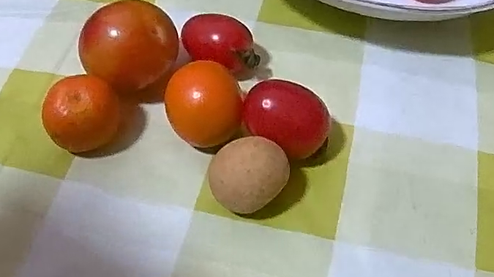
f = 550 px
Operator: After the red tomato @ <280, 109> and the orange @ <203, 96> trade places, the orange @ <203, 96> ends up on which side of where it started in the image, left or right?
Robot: Right
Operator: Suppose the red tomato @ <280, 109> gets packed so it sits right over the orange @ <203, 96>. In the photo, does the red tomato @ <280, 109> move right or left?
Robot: Left
